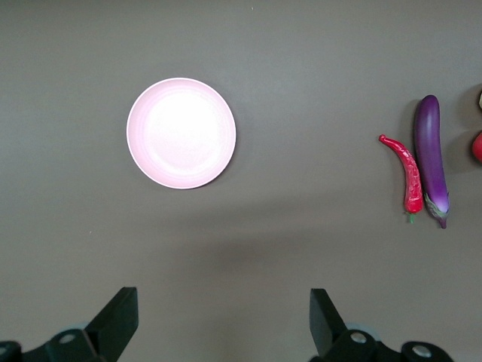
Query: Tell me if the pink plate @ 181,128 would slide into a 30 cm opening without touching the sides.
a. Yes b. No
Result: a. Yes
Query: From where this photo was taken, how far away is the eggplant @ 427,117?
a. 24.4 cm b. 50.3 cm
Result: b. 50.3 cm
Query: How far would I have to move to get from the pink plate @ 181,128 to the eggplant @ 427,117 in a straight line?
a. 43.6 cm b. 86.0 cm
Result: a. 43.6 cm
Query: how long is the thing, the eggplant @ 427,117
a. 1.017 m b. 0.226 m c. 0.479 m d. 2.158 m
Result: b. 0.226 m
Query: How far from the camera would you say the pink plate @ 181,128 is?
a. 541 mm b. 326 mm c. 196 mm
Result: a. 541 mm
